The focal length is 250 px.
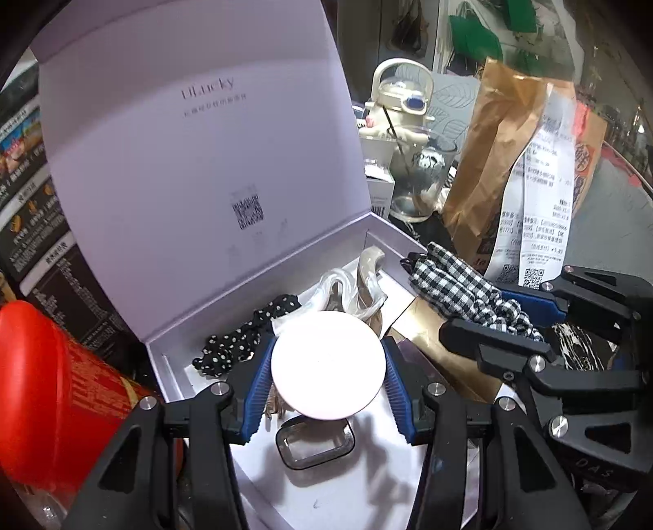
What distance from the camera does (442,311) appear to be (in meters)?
0.109

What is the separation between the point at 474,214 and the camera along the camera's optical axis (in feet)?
0.736

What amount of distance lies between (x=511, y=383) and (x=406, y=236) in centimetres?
15.4

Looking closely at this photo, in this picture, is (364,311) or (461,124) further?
(461,124)

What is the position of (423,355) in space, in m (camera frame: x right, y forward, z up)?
(0.068, 0.160, -0.056)

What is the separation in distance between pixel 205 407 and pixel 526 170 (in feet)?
0.916

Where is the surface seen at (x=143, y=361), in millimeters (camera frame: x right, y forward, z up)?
(-166, 175, -78)

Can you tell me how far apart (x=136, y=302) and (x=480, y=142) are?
0.326m

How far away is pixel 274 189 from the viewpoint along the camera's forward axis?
163 millimetres

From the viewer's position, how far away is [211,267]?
0.156 metres

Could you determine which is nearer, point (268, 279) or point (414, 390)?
point (414, 390)

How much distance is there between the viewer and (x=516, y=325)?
0.300 ft

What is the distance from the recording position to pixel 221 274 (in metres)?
0.162

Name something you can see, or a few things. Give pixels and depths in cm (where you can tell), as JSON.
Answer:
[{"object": "black polka-dot scrunchie", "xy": [245, 338], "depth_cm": 18.1}, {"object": "round pale-pink tin", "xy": [328, 365], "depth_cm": 10.1}, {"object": "brown paper bag", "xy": [494, 163], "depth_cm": 17.9}, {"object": "clear square-framed case", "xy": [314, 444]}]

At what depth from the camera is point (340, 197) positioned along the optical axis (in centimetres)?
20.0

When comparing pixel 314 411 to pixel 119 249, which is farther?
pixel 119 249

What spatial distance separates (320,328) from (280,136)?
5.06 inches

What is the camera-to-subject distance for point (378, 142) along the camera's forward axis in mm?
236
